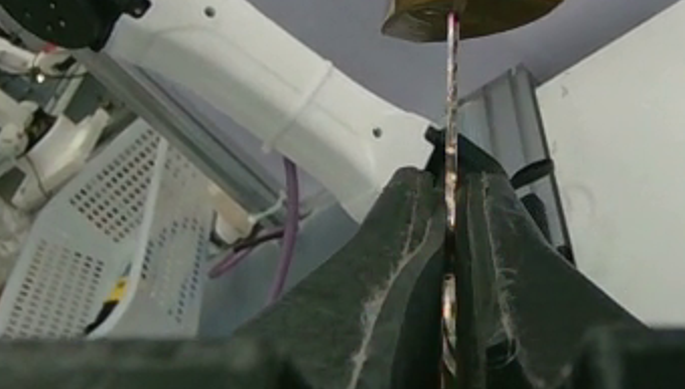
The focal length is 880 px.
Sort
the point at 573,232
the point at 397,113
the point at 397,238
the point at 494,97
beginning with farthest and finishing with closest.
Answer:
1. the point at 494,97
2. the point at 573,232
3. the point at 397,113
4. the point at 397,238

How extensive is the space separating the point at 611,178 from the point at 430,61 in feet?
0.820

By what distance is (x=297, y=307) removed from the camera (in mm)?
92

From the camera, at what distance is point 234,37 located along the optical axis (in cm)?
50.5

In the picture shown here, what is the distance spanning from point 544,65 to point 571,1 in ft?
0.238

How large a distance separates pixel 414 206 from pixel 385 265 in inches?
0.93

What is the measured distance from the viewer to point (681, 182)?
1.966 ft

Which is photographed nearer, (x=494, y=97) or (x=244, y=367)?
(x=244, y=367)

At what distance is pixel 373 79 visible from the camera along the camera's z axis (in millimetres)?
858

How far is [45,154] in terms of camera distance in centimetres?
149.0

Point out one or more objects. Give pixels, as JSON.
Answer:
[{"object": "key", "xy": [450, 101]}]

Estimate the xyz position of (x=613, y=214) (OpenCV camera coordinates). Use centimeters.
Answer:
(20.0, 1.5, 63.0)

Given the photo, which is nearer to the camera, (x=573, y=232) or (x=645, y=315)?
(x=645, y=315)

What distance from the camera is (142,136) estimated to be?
3.500 feet

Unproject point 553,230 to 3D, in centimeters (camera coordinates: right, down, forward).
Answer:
(16.2, 2.8, 66.2)

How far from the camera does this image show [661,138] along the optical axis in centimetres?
64.2

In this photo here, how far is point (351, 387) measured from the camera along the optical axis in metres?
0.066

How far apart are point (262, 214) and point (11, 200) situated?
223.8 centimetres
